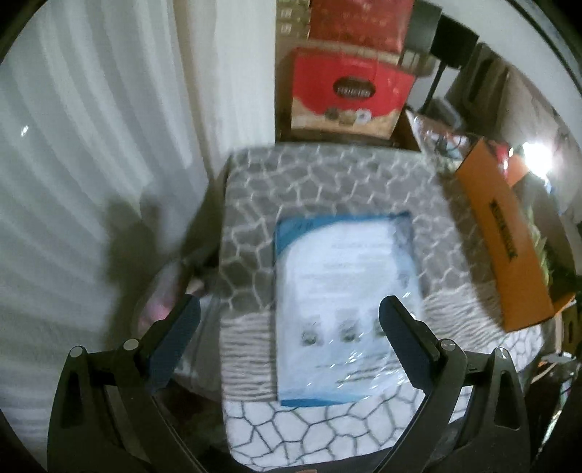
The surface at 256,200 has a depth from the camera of 10.6 inches.
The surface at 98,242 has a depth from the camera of 8.5 inches.
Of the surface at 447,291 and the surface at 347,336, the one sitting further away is the surface at 447,291.
